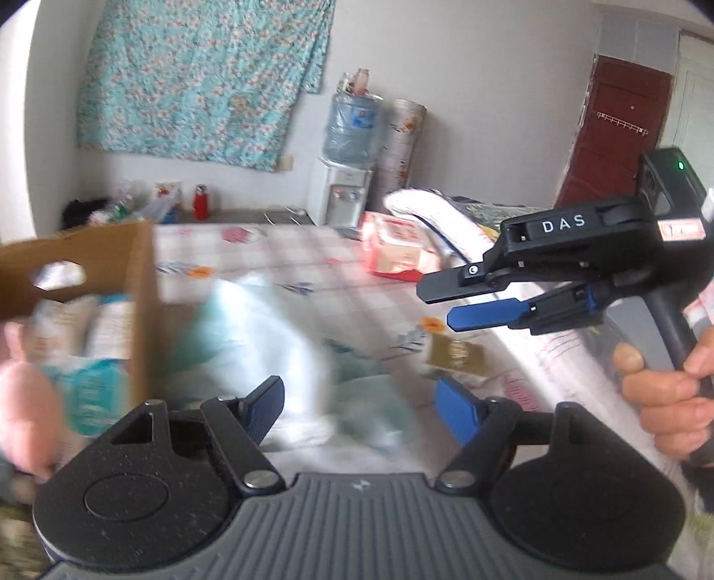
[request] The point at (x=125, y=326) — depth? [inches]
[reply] The camera is 11.2 inches from the point at (x=125, y=326).
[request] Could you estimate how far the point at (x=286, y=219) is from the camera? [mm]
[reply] 1879 millimeters, roughly.
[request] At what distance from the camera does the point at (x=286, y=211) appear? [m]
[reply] It's 1.954 meters away.
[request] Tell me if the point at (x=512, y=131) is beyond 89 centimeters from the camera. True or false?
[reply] true
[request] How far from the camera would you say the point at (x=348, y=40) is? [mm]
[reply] I'd estimate 1451 millimeters.
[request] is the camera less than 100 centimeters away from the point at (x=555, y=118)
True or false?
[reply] false
